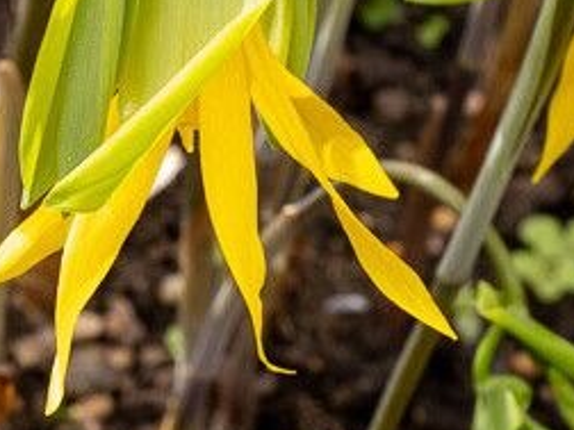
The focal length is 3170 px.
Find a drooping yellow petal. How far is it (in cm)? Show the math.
Pixel: (233, 185)
Edges: (219, 69), (263, 362)
Apparent size = √((263 - 219)² + (362 - 69)²) = 296 px
Actual size ≈ 4.2 cm
Distance = focal length · actual size / apparent size = 3170 · 4.2 / 296 = 45.0 cm
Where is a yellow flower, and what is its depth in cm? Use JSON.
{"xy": [224, 196], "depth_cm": 45.4}
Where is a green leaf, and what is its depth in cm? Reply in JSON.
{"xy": [87, 21], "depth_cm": 44.8}
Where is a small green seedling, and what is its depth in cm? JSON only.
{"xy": [561, 255], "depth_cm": 82.1}
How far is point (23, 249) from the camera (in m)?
0.462
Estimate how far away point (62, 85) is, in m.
0.450
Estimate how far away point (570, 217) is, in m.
0.840
